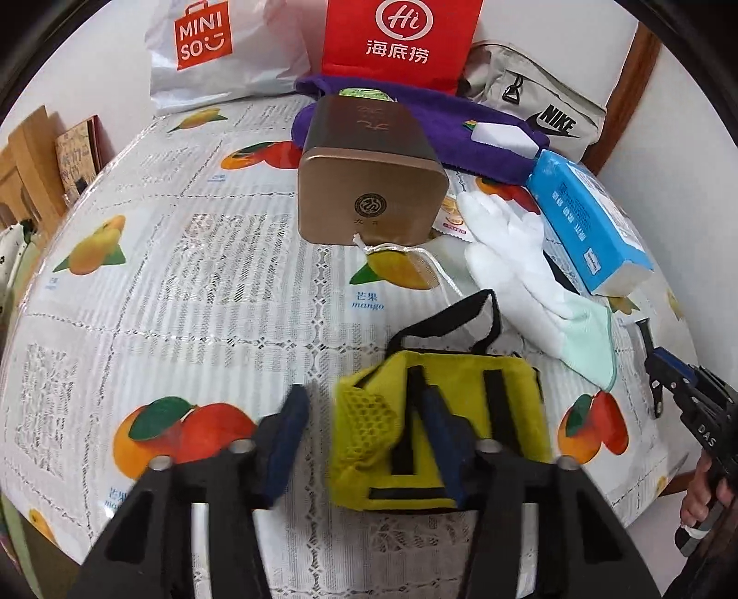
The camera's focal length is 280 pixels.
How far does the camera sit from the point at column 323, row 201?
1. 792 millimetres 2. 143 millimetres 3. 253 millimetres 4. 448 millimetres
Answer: 2. 143 millimetres
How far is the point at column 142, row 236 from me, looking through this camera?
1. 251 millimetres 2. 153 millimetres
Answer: 2. 153 millimetres
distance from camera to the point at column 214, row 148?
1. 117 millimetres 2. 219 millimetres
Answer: 2. 219 millimetres
